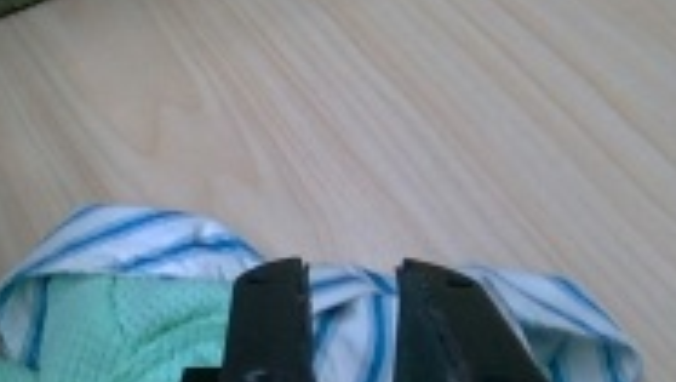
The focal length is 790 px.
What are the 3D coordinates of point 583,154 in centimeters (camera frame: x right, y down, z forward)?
(7.3, -1.0, 24.5)

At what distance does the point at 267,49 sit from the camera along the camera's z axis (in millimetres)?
276

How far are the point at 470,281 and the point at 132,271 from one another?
0.100m

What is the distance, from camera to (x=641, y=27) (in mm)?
282

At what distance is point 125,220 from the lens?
186 mm

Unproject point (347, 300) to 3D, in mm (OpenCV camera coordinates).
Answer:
(2, 25, 178)

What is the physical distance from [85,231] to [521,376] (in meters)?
0.134

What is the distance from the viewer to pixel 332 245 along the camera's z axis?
8.82 inches

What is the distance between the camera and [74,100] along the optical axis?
26.2 centimetres

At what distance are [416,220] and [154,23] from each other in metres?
0.125

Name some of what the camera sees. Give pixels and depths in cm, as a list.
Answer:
- striped cloth [357,307]: 17.8 cm

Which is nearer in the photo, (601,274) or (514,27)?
(601,274)

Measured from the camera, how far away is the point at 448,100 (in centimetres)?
26.0

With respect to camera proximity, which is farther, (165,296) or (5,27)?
(5,27)

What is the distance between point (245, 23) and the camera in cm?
28.5

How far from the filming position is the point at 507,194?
9.26 inches

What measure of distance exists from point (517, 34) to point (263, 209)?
0.111m

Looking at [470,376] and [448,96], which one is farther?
[448,96]
